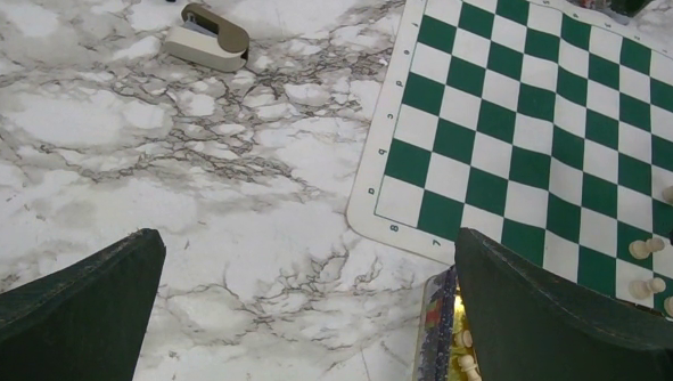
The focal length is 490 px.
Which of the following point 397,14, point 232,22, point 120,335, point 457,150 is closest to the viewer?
point 120,335

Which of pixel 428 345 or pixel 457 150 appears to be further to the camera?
pixel 457 150

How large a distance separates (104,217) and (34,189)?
5.3 cm

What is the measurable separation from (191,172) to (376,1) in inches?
9.88

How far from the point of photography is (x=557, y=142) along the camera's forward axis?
0.467m

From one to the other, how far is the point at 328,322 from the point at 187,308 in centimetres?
10.0

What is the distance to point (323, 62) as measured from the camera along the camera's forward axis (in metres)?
0.442

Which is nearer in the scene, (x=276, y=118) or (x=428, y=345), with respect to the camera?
(x=428, y=345)

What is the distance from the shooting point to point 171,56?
41.0 centimetres

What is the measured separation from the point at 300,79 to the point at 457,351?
0.255 metres

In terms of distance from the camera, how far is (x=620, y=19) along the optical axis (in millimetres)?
549

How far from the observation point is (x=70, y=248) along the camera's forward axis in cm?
34.0

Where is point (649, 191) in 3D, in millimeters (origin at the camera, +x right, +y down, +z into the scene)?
(300, 1, 471)

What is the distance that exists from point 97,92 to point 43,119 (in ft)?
0.142

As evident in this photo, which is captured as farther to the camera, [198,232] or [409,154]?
[409,154]

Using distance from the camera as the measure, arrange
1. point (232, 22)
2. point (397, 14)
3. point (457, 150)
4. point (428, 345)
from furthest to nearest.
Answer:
point (397, 14) → point (457, 150) → point (232, 22) → point (428, 345)

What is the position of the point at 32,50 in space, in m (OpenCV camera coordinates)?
(-0.243, -0.111, 0.384)

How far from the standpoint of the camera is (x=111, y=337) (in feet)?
0.367

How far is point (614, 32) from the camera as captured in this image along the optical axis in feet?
1.767

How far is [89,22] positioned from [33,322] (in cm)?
39.3

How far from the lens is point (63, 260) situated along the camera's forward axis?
336 mm

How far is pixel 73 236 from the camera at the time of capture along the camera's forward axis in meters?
0.343

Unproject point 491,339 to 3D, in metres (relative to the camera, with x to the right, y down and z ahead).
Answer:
(0.037, 0.035, 0.117)
